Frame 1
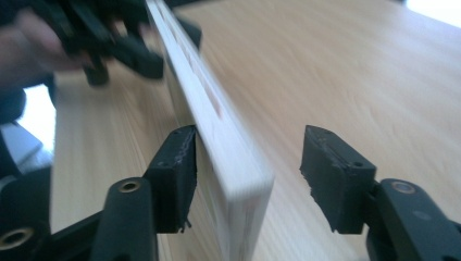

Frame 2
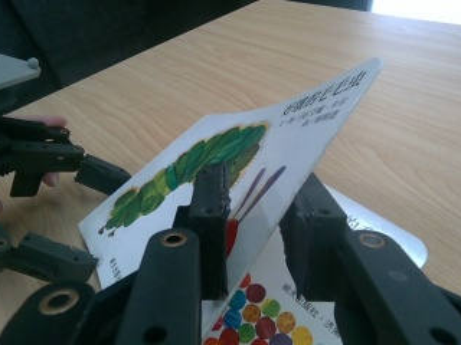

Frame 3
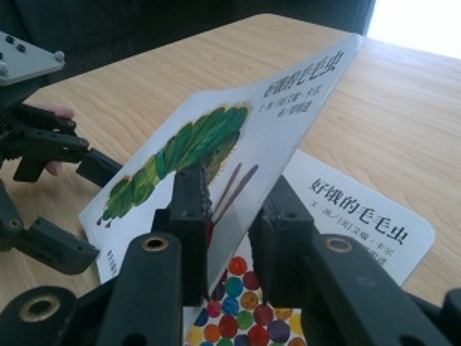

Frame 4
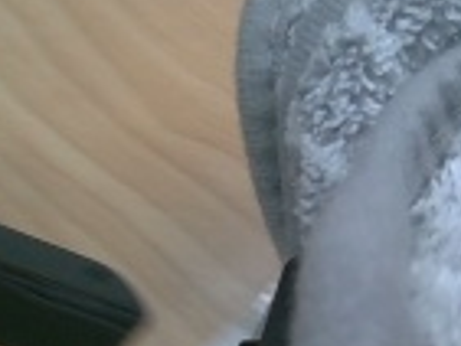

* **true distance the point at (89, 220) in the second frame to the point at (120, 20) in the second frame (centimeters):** 107
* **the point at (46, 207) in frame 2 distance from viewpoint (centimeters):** 26
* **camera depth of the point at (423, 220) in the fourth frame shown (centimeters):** 8
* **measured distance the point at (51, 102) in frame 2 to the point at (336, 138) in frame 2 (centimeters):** 37
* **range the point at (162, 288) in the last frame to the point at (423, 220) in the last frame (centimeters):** 9
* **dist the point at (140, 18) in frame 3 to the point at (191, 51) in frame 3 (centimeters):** 81
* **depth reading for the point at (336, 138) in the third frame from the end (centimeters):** 27
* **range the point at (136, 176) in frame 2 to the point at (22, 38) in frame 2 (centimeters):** 96
